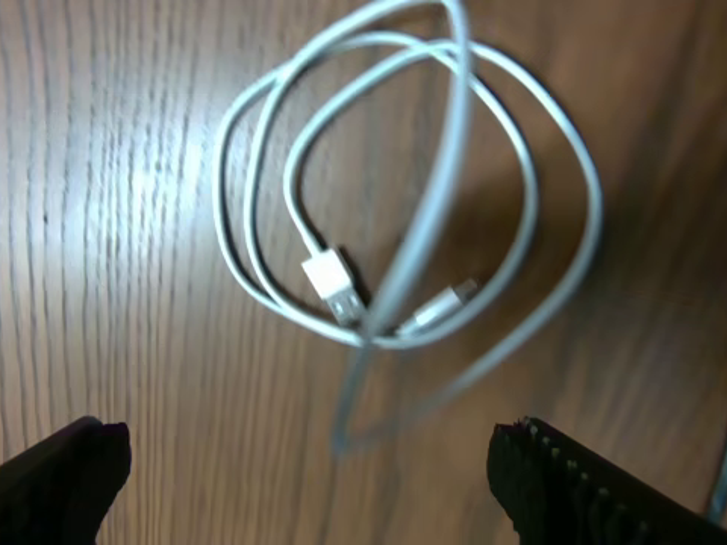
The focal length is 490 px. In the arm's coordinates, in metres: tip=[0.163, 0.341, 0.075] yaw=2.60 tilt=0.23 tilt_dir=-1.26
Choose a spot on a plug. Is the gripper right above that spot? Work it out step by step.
Plug: at (326, 270)
Going straight down, the gripper lands at: (349, 296)
Error right in the image ≈ -0.008 m
Error up in the image ≈ 0.009 m
Image right, in the arm's axes = (cos(yaw), sin(yaw)) = (cos(2.60), sin(2.60)) = (-0.857, 0.516)
Image up, in the arm's axes = (-sin(yaw), cos(yaw)) = (-0.516, -0.857)
Move = error right * image right + error up * image up = -0.008 * (-0.857, 0.516) + 0.009 * (-0.516, -0.857) = (0.002, -0.012) m
New position = tip + move = (0.163, 0.341) + (0.002, -0.012) = (0.165, 0.329) m
Length of the move = sqrt(0.002^2 + (-0.012)^2) = 0.012 m
Lined up (within 0.02 m)? 0.012 < 0.02, so yes
